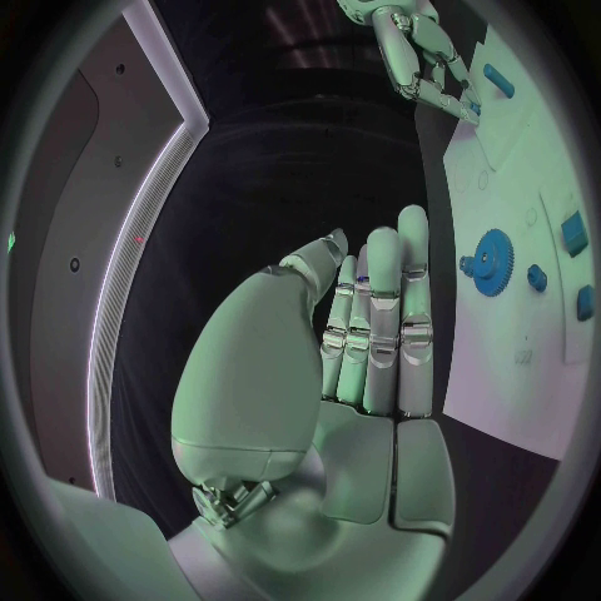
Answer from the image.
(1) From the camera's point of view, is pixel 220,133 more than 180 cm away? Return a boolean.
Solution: false
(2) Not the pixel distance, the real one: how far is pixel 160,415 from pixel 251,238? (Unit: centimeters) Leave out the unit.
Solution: 81.8
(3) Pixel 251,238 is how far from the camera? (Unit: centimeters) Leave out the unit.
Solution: 66.7
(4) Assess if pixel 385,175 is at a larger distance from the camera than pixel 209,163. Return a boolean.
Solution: false
